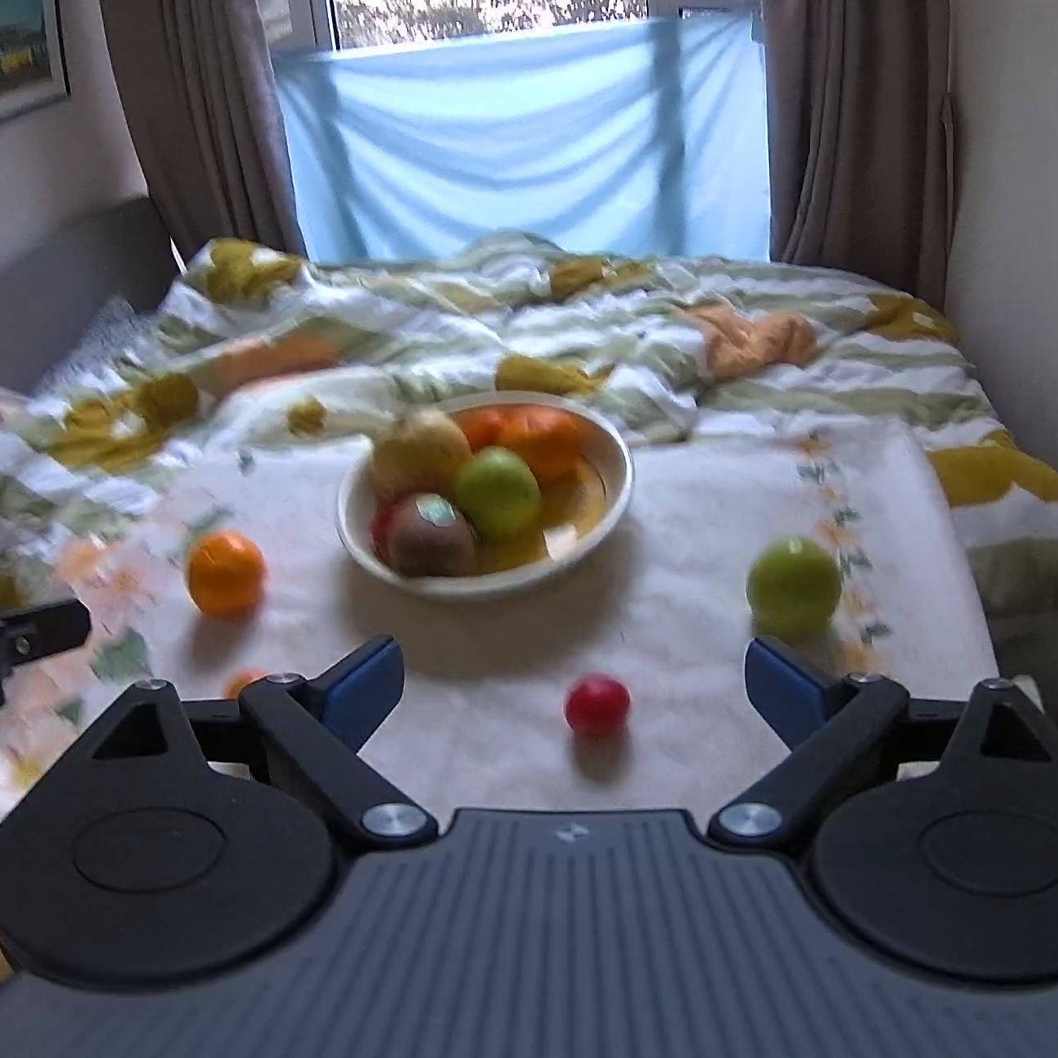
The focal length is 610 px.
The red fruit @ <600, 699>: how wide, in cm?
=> 3.1 centimeters
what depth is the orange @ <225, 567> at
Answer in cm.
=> 33.8 centimeters
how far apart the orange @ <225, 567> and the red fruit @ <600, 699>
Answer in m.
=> 0.245 meters
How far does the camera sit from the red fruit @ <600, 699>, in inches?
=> 10.8 inches
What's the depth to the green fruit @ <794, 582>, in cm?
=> 29.6 centimeters
